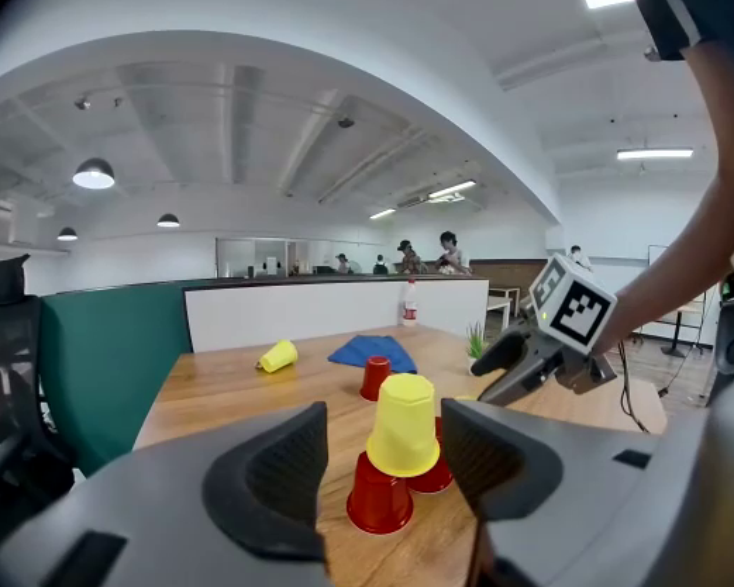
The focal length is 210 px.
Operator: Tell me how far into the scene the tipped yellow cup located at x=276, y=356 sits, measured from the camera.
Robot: 0.502 m
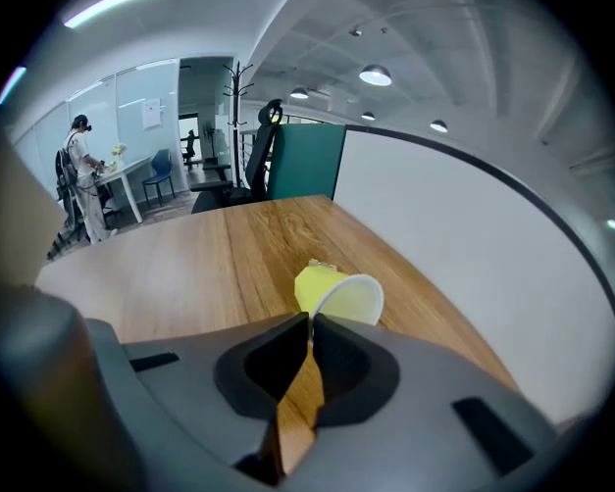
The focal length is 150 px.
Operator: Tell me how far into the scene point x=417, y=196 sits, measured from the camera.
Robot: 0.215 m
